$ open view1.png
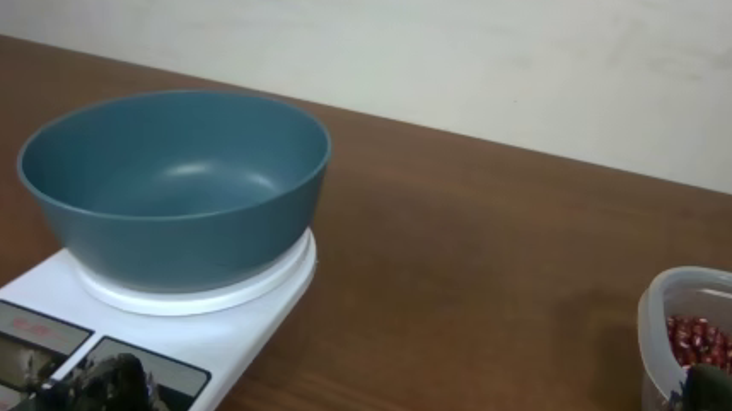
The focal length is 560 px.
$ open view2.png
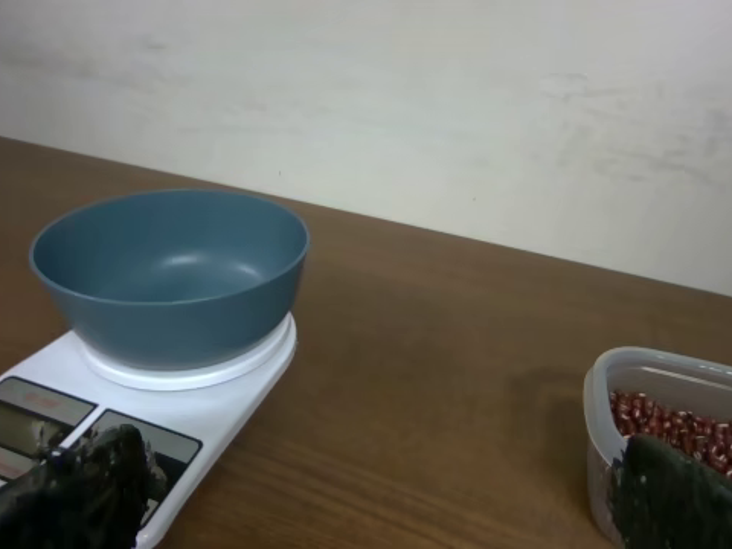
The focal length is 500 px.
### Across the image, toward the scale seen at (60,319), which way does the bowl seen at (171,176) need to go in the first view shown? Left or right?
Left

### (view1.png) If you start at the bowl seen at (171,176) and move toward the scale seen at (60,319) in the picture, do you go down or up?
Down

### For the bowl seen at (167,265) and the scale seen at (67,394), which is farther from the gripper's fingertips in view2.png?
The bowl

